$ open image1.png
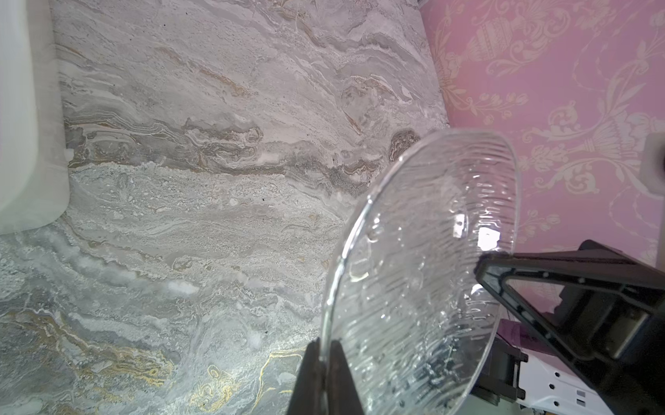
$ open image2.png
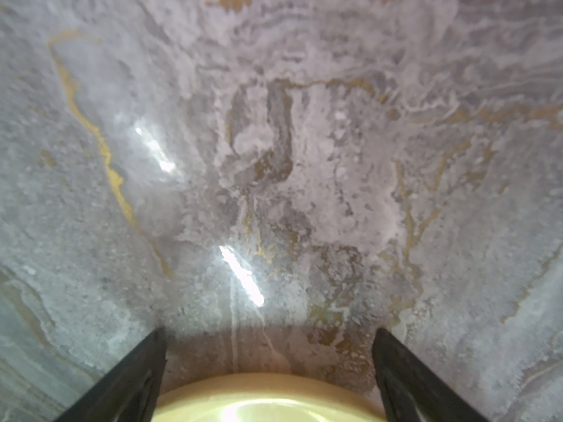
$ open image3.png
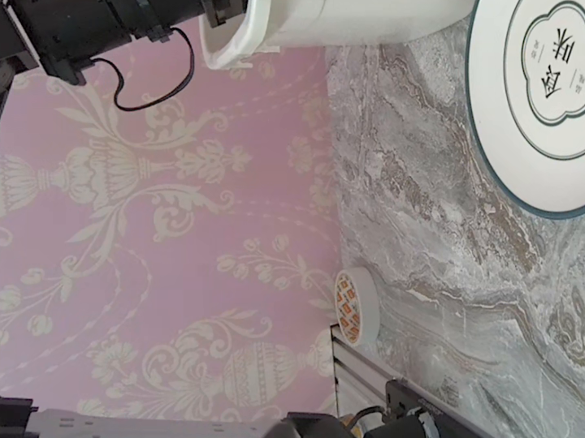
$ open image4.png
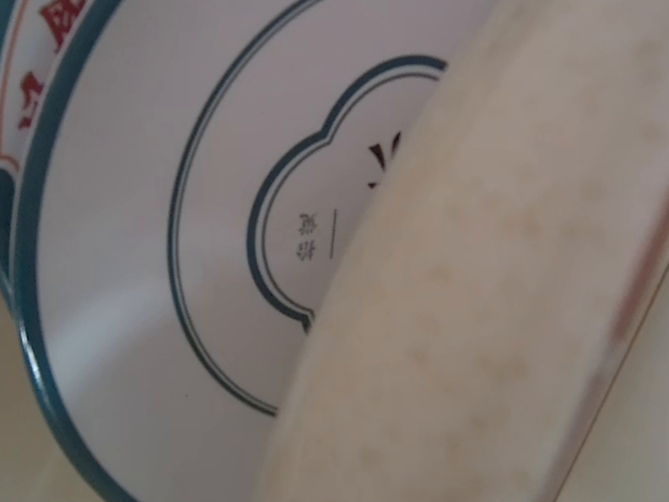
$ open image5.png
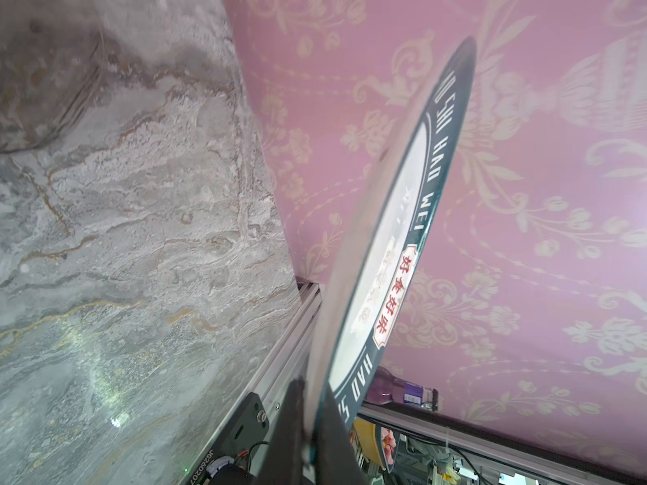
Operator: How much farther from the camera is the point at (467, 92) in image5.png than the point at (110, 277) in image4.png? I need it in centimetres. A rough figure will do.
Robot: 2 centimeters.
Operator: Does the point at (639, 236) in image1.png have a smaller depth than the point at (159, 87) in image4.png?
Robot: Nope.
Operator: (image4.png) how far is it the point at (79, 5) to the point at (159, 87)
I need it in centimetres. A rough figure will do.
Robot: 2 centimeters.
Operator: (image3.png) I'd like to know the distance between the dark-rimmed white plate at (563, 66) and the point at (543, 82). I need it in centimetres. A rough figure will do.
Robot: 2 centimeters.
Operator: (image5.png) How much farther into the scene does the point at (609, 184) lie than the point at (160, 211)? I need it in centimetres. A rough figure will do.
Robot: 6 centimeters.
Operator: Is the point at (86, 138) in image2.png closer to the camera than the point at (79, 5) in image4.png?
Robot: Yep.
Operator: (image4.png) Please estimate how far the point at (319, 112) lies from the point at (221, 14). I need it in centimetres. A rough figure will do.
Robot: 3 centimeters.
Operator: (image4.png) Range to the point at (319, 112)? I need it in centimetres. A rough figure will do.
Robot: 12 centimeters.
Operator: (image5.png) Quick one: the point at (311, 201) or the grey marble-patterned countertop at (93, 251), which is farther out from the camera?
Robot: The point at (311, 201).
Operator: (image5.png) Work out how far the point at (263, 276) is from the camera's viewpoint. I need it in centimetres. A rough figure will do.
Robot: 39 centimeters.
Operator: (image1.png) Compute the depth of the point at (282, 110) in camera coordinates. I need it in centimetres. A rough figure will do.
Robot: 42 centimeters.
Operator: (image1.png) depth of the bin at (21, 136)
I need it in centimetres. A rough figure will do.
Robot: 13 centimeters.
